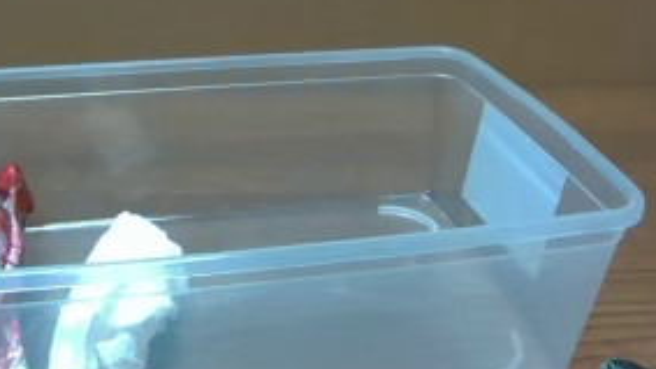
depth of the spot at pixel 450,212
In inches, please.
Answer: 18.8 inches.
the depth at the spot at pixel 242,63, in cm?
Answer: 42.8 centimeters.
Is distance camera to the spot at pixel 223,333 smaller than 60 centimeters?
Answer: Yes.
